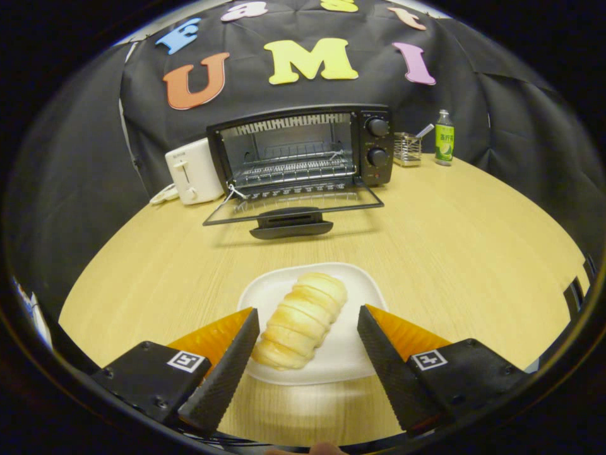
Measured point to point, pixel (164, 158) and the bread seen at (300, 319) are 94.6 centimeters apart.
In camera coordinates, pixel (334, 222) has a depth of 30.9 centimeters.
Of pixel (190, 150) and the bread seen at (300, 319), the one in front from the camera's view is the bread seen at (300, 319).
Looking through the camera, pixel (143, 180) is about 72.9 centimeters away.
Comparing how far pixel (371, 153) and pixel (164, 158) are from the camera, the nearer is pixel (371, 153).
The range from the camera to pixel (372, 160) is 32.9 centimeters.
The distance of pixel (334, 222) from pixel (143, 180) is about 96.3 centimeters.
